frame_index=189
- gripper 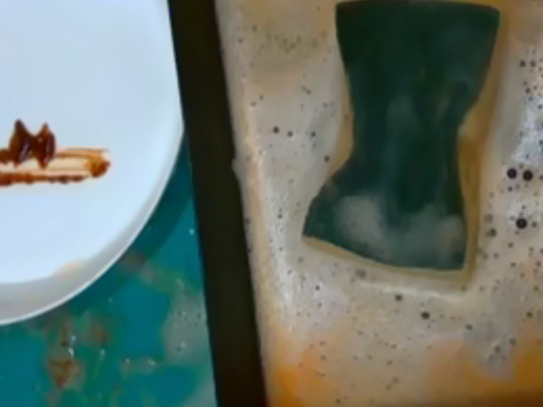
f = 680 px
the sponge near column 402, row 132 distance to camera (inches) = 8.6
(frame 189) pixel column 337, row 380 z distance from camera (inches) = 9.5
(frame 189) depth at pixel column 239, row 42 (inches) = 10.2
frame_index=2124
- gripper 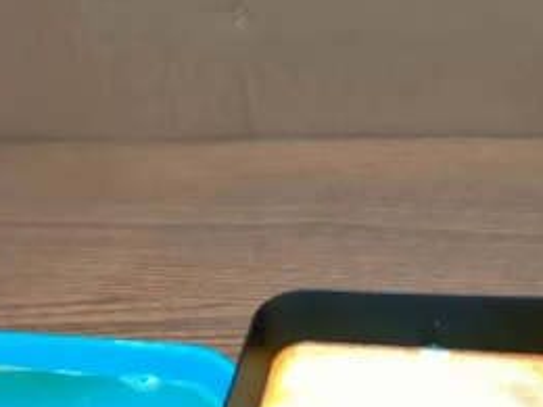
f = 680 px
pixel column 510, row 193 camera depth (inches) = 20.3
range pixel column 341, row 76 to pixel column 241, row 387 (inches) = 14.1
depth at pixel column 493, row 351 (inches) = 13.8
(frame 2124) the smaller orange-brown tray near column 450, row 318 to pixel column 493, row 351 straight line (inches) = 1.1
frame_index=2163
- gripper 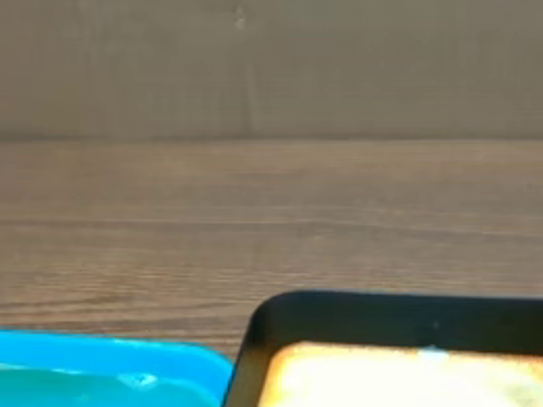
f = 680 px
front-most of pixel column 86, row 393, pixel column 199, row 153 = pixel column 86, row 393
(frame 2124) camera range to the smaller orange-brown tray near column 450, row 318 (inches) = 13.9
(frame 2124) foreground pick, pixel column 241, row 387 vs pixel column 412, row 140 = pixel column 241, row 387
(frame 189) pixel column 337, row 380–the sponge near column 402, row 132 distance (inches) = 3.6
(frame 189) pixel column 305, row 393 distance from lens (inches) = 9.6
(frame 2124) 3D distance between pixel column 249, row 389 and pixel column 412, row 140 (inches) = 14.0
